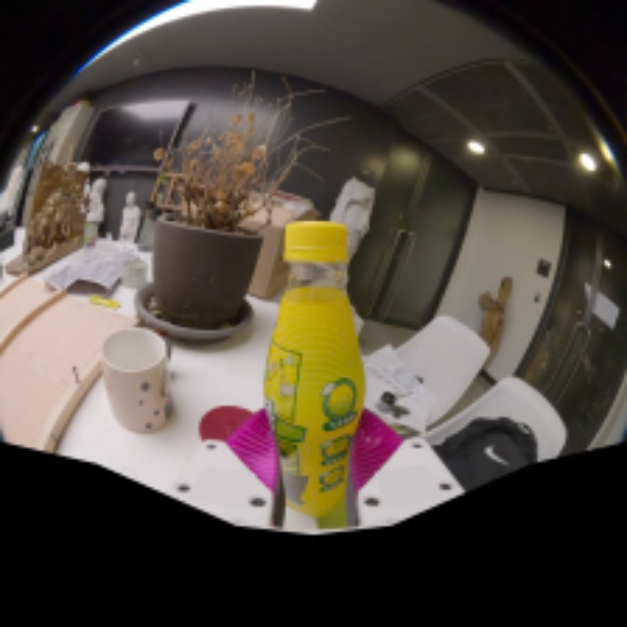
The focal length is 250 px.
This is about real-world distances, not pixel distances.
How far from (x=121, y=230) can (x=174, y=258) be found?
7.683 feet

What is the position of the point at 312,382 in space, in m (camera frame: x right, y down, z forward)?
(-0.001, 0.029, 0.101)

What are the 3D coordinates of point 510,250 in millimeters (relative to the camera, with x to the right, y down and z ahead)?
(2758, -872, 2490)

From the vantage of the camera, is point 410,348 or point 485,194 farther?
point 485,194

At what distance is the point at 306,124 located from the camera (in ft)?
6.804

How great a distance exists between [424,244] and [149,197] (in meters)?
3.563

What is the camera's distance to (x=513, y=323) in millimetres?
2387

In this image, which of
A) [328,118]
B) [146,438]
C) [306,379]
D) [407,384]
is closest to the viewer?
[306,379]

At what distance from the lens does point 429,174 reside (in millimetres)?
2756

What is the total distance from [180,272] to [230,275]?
9.2cm

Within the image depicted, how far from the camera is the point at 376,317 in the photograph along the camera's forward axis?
11.400ft

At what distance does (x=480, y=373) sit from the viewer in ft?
9.134

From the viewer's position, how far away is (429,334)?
110.8 centimetres

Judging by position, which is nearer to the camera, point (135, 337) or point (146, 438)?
point (146, 438)

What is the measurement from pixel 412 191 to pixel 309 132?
5.195 ft

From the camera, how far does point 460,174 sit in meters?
2.846

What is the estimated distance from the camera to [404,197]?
283.2 centimetres

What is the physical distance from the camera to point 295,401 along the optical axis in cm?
10.3

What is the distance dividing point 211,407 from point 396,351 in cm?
109.5

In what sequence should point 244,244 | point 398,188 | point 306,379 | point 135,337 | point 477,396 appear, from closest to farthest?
point 306,379 → point 135,337 → point 244,244 → point 477,396 → point 398,188

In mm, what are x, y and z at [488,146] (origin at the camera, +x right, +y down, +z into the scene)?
(2067, -1964, 1750)

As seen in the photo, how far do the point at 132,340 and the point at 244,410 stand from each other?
0.578 ft

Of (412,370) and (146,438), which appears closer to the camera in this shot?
(146,438)
